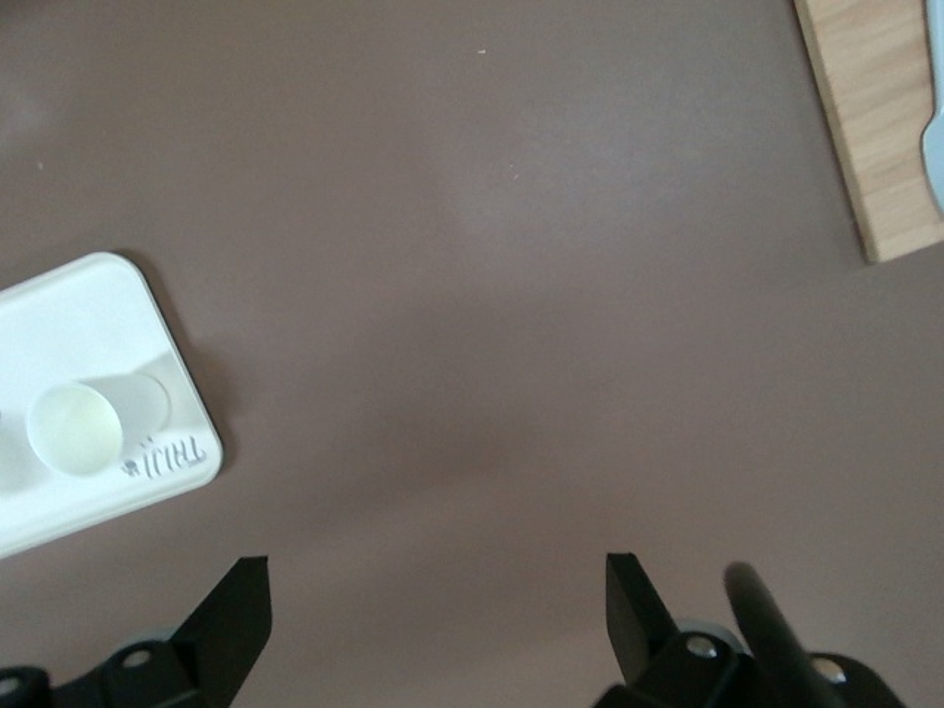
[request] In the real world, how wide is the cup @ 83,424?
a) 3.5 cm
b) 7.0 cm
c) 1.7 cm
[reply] b) 7.0 cm
